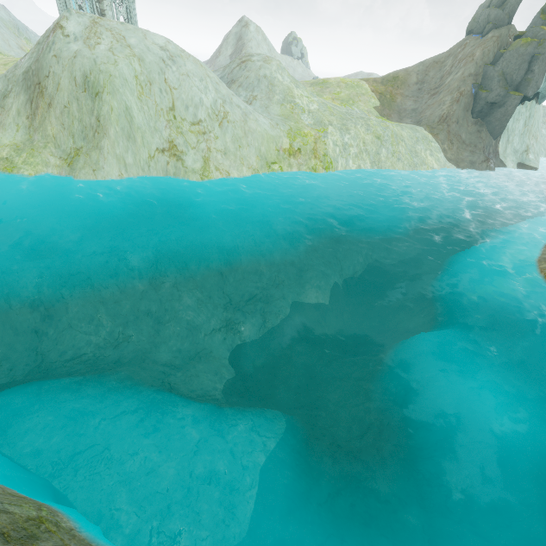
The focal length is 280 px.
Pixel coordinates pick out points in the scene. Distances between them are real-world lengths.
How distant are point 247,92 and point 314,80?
66.2ft

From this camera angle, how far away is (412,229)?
2901cm

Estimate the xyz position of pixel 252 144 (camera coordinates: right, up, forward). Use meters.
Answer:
(-1.77, 11.05, 23.71)

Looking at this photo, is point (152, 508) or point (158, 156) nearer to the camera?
point (152, 508)

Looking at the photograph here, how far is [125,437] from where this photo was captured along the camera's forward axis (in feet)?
29.5

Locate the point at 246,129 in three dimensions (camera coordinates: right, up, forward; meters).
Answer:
(-2.25, 12.06, 23.22)

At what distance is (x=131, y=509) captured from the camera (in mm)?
7648

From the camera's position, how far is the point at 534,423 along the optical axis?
31.6ft

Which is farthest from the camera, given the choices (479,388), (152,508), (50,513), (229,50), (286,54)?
(286,54)

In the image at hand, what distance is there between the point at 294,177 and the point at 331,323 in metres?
13.5

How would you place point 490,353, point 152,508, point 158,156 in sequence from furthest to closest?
point 158,156 > point 490,353 > point 152,508

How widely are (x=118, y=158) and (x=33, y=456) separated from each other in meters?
17.7

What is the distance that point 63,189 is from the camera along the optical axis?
18715 mm

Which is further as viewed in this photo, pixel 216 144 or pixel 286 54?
pixel 286 54

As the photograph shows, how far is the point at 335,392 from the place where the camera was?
1489 cm

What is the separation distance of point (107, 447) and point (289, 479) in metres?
5.96

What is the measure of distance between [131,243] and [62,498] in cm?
1342

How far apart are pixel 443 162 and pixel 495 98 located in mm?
10307

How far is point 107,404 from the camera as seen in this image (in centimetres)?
1008

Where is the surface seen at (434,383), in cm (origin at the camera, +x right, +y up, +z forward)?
(718, -491, 1226)

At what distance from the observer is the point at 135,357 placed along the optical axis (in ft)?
50.6

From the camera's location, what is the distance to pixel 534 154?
4118 centimetres
